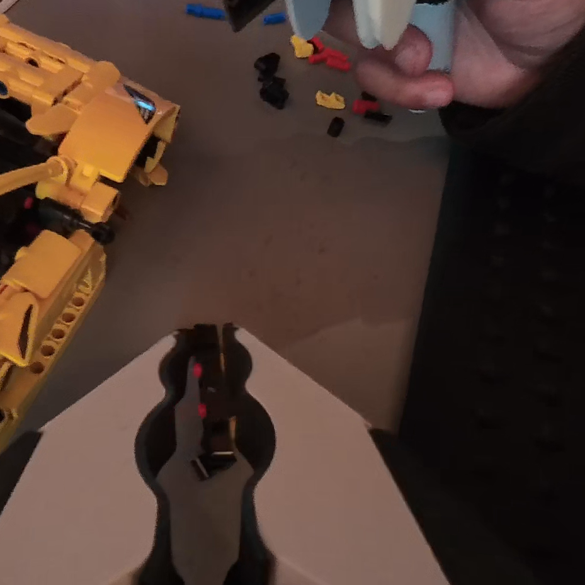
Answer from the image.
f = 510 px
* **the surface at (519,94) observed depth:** 289 mm
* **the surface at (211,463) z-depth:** 167 mm
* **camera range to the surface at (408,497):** 80 mm
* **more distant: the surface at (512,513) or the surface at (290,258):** the surface at (290,258)
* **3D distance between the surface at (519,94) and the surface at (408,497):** 257 mm
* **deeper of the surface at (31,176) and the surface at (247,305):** the surface at (247,305)
